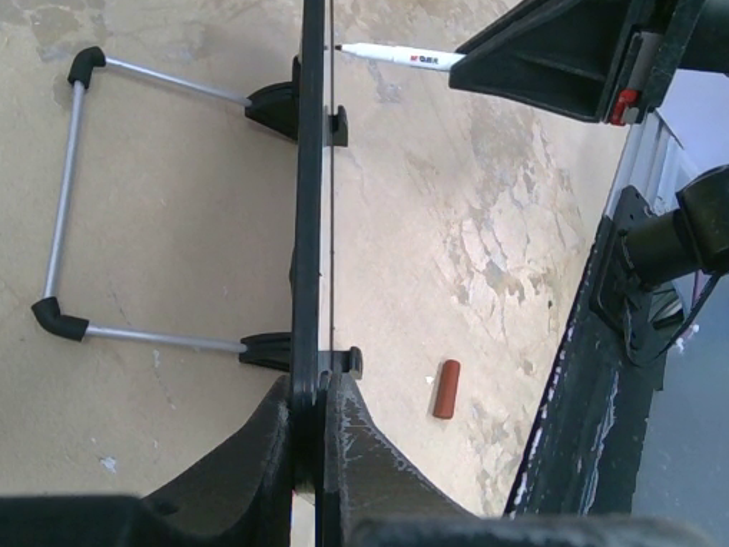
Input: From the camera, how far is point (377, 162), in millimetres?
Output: Approximately 455 mm
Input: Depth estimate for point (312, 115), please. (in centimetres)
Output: Approximately 14.8 cm
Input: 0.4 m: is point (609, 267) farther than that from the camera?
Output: Yes
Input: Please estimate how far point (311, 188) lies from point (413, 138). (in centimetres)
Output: Approximately 36.4 cm
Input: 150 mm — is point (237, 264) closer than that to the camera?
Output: No
